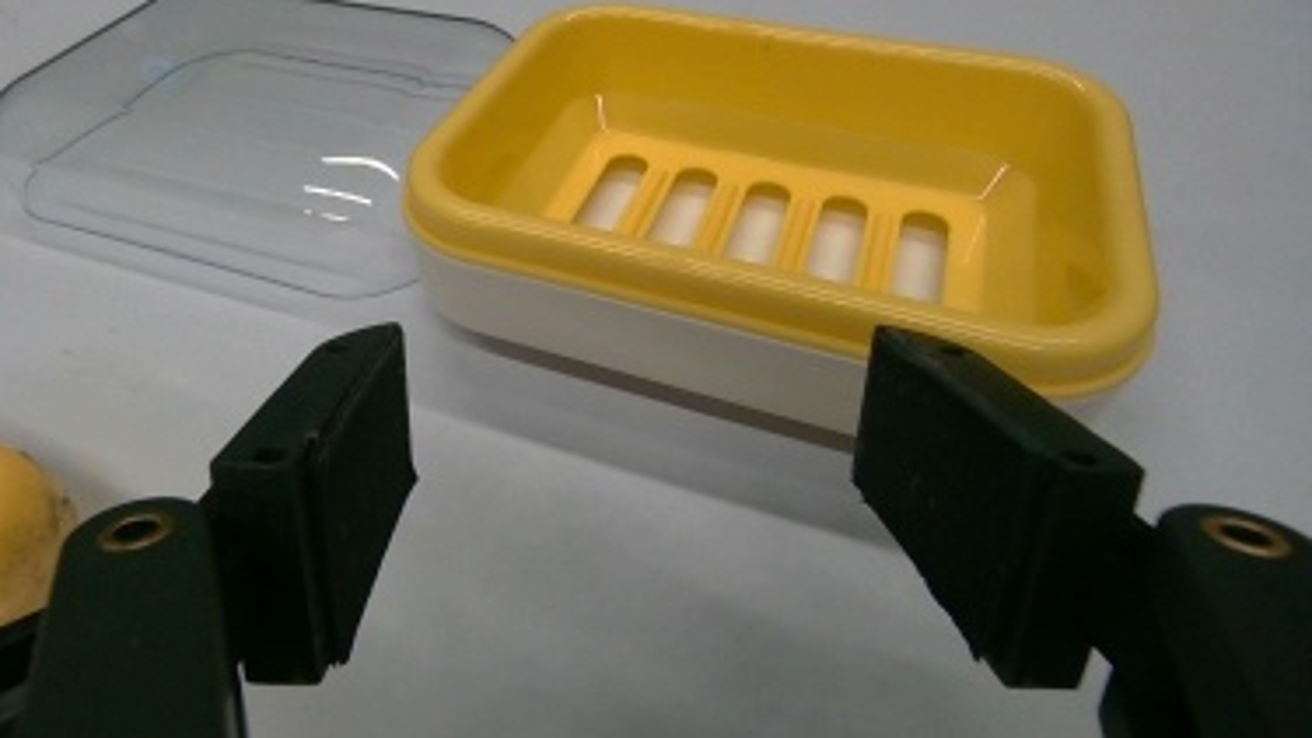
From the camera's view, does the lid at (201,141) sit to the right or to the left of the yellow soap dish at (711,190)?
left

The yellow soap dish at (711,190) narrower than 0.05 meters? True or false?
False

